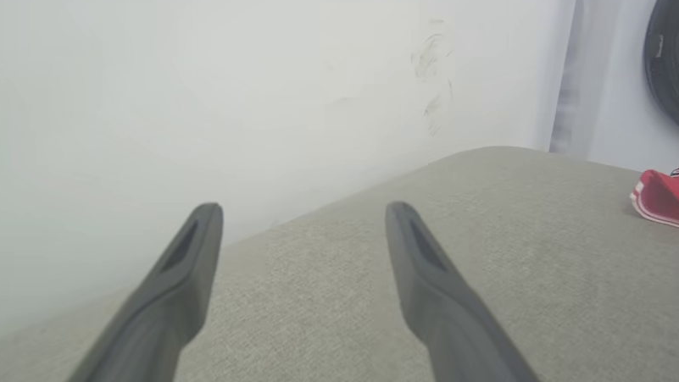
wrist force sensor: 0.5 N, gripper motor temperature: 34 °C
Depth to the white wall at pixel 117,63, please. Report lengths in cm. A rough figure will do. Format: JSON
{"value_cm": 41}

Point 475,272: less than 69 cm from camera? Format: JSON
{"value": true}

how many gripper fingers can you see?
there are two gripper fingers.

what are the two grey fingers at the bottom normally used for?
gripping and picking things up

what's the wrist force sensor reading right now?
it's reading 0.5 N.

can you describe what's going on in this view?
the gripper is open above a plain grey-beige surface with a rounded far corner, next to a pale wall with some scuff marks. a bit of red fabric with white trim is poking in at the right edge. above it there's part of a dark, round-edged object.

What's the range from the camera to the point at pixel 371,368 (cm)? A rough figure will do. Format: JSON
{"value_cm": 23}

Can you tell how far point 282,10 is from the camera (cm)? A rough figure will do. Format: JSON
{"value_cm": 51}

